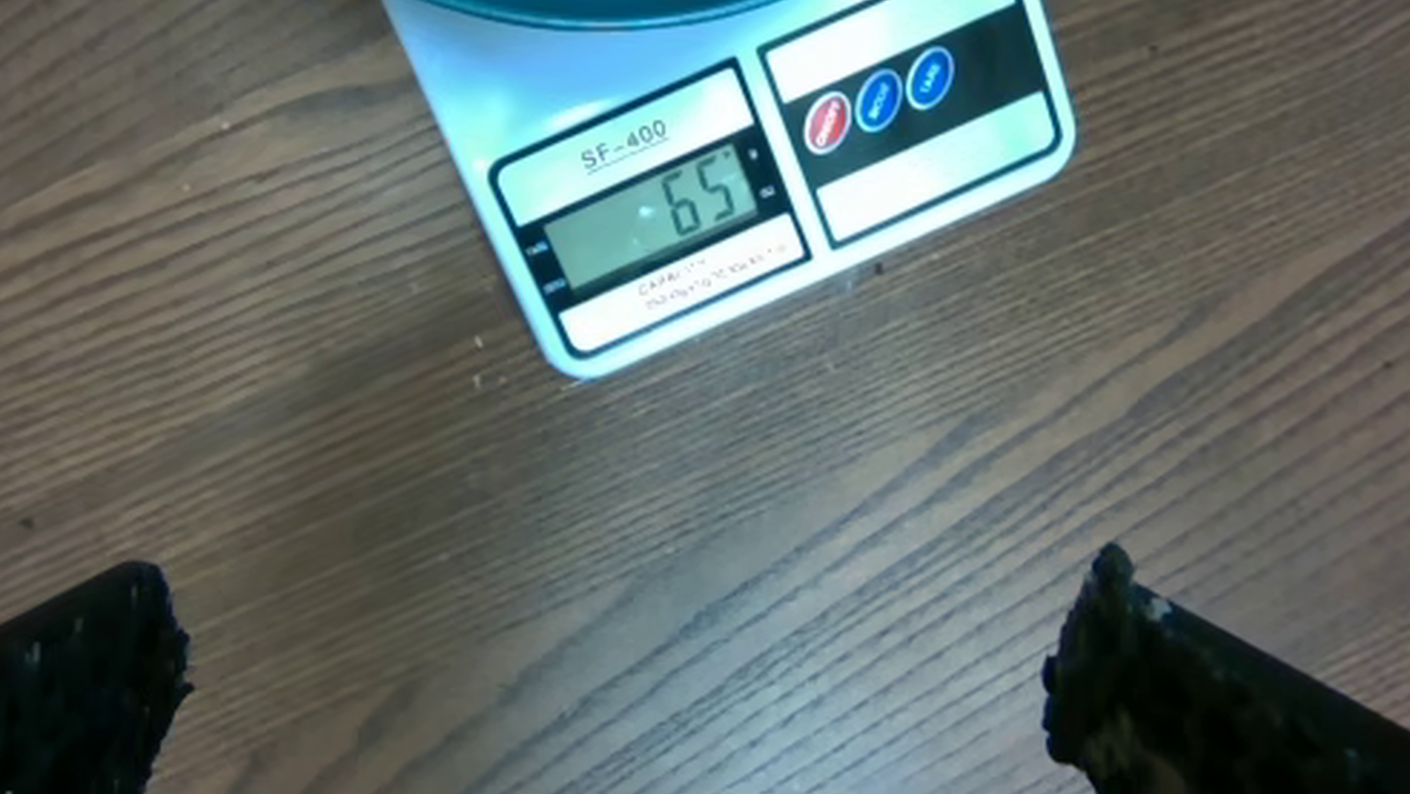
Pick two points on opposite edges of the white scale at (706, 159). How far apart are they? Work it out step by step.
Physical size ≈ 15.2 cm
Edge pixels: (469, 189), (1045, 24)
Size in pixels = √((1045 - 469)² + (189 - 24)²) = 599 px
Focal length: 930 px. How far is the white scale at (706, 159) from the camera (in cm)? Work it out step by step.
Depth = focal length × physical size / size in pixels = 930 × 15.2 / 599 = 23.6 cm
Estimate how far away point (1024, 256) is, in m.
0.263
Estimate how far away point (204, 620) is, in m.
0.258
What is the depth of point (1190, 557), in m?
0.277
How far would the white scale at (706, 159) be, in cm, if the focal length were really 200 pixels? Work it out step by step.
Depth = focal length × physical size / size in pixels = 200 × 15.2 / 599 = 5.1 cm
